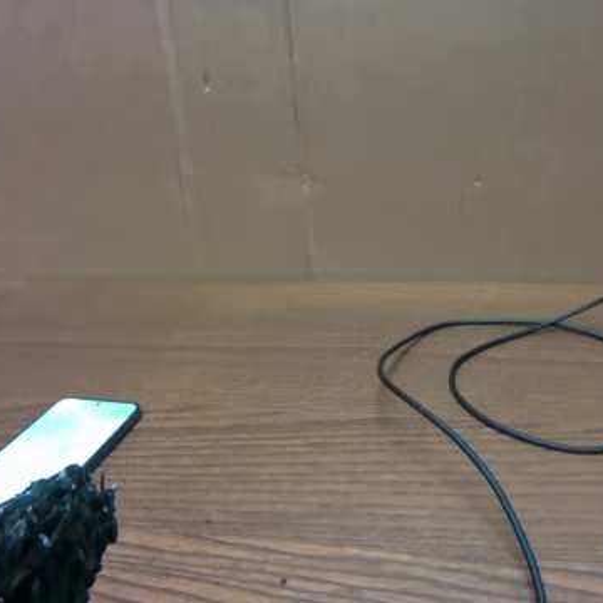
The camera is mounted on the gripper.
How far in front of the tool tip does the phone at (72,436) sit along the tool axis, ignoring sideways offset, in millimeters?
Roughly 244 millimeters.

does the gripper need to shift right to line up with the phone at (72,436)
No

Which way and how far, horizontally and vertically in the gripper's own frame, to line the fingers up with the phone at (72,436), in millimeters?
Left by 223 millimeters, down by 184 millimeters.

